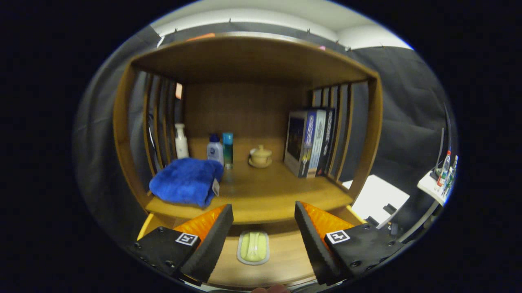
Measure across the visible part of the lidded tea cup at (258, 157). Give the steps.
Actual size ≈ 8.4 cm
Endpoints: (248, 157), (271, 157)
Apparent size = 271 − 248 = 23 px
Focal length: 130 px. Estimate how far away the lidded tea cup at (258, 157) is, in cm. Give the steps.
Depth = focal length × actual size ÷ apparent size = 130 × 8.4 ÷ 23 = 47.5 cm
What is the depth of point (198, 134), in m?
0.497
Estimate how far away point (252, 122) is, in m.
0.524
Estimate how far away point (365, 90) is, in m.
0.872
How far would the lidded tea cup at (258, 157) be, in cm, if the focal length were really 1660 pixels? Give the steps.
Depth = focal length × actual size ÷ apparent size = 1660 × 8.4 ÷ 23 = 606.3 cm
